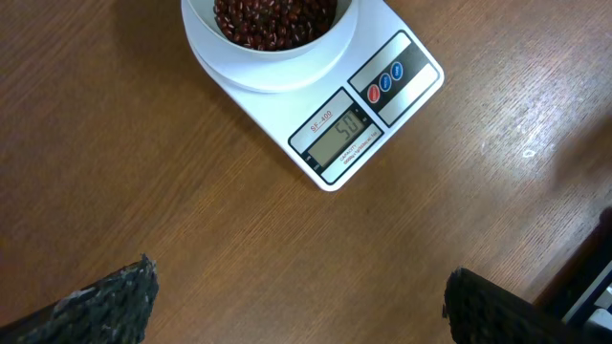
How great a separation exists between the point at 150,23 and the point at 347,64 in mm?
188

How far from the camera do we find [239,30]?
0.237 m

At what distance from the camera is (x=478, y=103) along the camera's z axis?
0.972 ft

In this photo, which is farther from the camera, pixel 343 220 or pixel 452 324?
pixel 343 220

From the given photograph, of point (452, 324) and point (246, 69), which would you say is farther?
point (246, 69)

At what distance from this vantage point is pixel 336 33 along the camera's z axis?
0.725 feet

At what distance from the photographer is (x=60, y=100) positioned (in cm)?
28.3

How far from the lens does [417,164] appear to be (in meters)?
0.293

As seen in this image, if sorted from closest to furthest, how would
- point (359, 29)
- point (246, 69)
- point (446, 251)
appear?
point (246, 69), point (359, 29), point (446, 251)

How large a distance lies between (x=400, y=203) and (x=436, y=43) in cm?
15.7

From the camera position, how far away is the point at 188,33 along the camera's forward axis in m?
0.237

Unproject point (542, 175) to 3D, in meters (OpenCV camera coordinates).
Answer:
(0.228, 0.003, 0.297)

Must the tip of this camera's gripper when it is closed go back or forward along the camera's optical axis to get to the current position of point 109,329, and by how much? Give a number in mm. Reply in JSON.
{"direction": "back", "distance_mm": 22}

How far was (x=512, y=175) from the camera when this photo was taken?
296mm

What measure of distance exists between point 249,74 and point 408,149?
16.0 centimetres

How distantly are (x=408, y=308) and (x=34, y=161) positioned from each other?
0.372 meters

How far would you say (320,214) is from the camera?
11.39 inches

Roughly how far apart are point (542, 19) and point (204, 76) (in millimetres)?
331

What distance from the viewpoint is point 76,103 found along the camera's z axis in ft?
0.930

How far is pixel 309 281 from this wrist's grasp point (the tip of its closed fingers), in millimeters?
204

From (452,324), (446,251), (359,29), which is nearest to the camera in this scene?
(452,324)

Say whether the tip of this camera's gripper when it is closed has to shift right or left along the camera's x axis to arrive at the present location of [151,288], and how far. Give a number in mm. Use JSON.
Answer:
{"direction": "left", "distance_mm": 46}

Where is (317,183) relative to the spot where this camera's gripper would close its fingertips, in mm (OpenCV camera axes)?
(11, -24, 178)

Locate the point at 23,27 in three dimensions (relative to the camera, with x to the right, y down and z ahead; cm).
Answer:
(-26.0, -13.4, 28.3)

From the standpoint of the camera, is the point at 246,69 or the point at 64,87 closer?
the point at 246,69

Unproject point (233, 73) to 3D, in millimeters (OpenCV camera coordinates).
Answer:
(-59, -81, 251)

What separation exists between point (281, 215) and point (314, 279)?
0.219 ft
